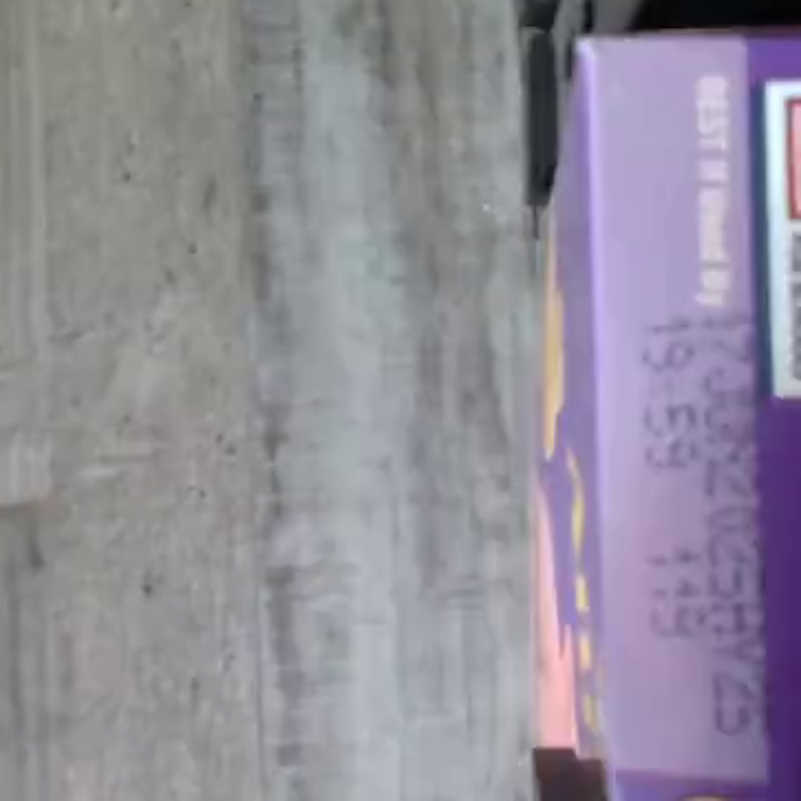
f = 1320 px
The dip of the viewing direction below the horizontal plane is 90 degrees.
